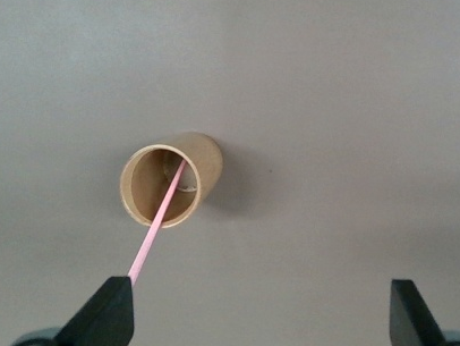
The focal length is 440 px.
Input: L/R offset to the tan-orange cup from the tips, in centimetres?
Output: left: 14.4 cm
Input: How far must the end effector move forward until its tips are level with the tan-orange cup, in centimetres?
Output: 30.6 cm
